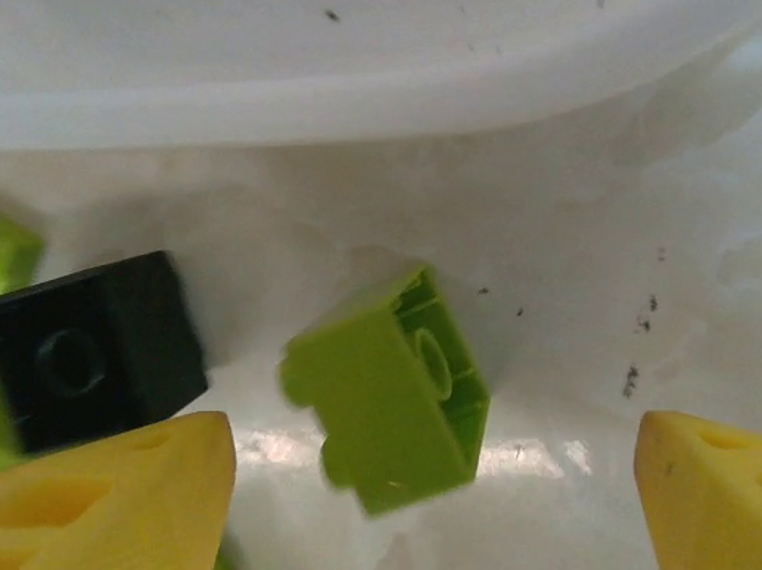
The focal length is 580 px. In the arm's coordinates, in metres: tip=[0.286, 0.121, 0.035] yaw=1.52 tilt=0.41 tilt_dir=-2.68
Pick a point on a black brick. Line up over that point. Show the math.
Black brick: at (90, 349)
Where the gripper would land: (436, 441)
Gap right in the image ≈ -0.067 m
Gap up in the image ≈ 0.011 m
Image right, in the arm's axes = (cos(yaw), sin(yaw)) = (cos(1.52), sin(1.52)) = (0.051, 0.999)
Image up, in the arm's axes = (-sin(yaw), cos(yaw)) = (-0.999, 0.051)
Move = gap right × image right + gap up × image up = -0.067 × (0.051, 0.999) + 0.011 × (-0.999, 0.051) = (-0.014, -0.066) m
Target = tip + move = (0.286, 0.121) + (-0.014, -0.066) = (0.272, 0.055) m
Length of the move = √((-0.014)² + (-0.066)²) = 0.067 m
Lined up already (within 0.02 m)? 0.067 ≥ 0.02, so no
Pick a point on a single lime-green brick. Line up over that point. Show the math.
Single lime-green brick: at (395, 391)
Where the gripper would land: (436, 441)
Gap right in the image ≈ -0.005 m
Gap up in the image ≈ 0.011 m
Image right, in the arm's axes = (cos(yaw), sin(yaw)) = (cos(1.52), sin(1.52)) = (0.051, 0.999)
Image up, in the arm's axes = (-sin(yaw), cos(yaw)) = (-0.999, 0.051)
Move = gap right × image right + gap up × image up = -0.005 × (0.051, 0.999) + 0.011 × (-0.999, 0.051) = (-0.011, -0.004) m
Target = tip + move = (0.286, 0.121) + (-0.011, -0.004) = (0.275, 0.117) m
Length of the move = √((-0.011)² + (-0.004)²) = 0.012 m
Lined up already (within 0.02 m)? 0.012 < 0.02, so yes
